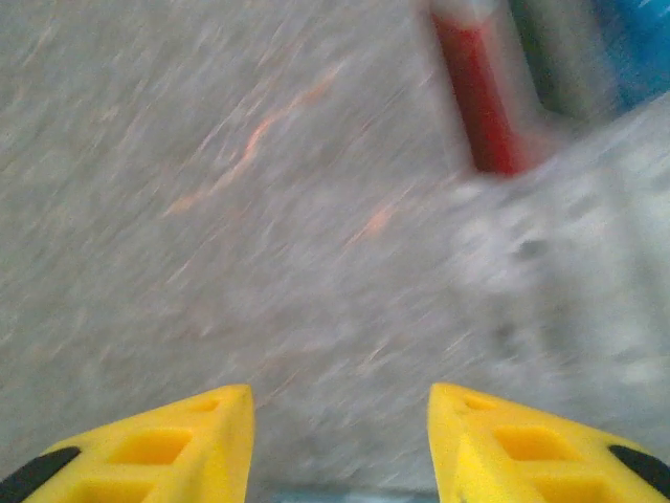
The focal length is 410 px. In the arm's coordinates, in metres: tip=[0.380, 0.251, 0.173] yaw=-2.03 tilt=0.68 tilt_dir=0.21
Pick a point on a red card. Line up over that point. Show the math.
Red card: pixel (476, 94)
Going straight down, the gripper lands at: (462, 326)
Gap right in the image ~ 0.012 m
Gap up in the image ~ 0.127 m
Image right, in the arm's axes = (cos(yaw), sin(yaw)) = (cos(-2.03), sin(-2.03)) = (-0.443, -0.896)
Image up, in the arm's axes = (-sin(yaw), cos(yaw)) = (0.896, -0.443)
Move = gap right * image right + gap up * image up = 0.012 * (-0.443, -0.896) + 0.127 * (0.896, -0.443) = (0.108, -0.067) m
New position = tip + move = (0.380, 0.251) + (0.108, -0.067) = (0.488, 0.184) m
Distance to move = sqrt(0.108**2 + (-0.067)**2) = 0.127 m
Lined up to begin with (within 0.02 m)? 0.127 >= 0.02, so no
